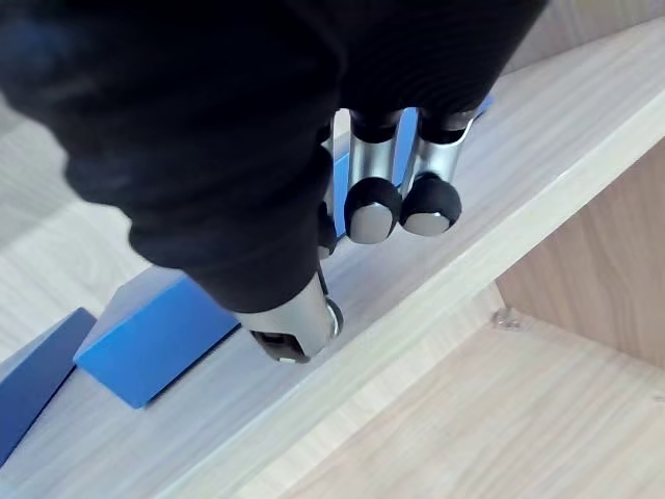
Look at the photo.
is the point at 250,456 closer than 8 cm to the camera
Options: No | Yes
No
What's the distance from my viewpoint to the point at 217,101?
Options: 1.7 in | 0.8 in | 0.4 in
1.7 in
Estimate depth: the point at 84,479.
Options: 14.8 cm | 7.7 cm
14.8 cm
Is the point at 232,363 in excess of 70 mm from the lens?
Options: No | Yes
Yes
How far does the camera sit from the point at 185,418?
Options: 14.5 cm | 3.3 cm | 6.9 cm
14.5 cm
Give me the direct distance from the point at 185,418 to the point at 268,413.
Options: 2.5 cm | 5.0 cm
5.0 cm
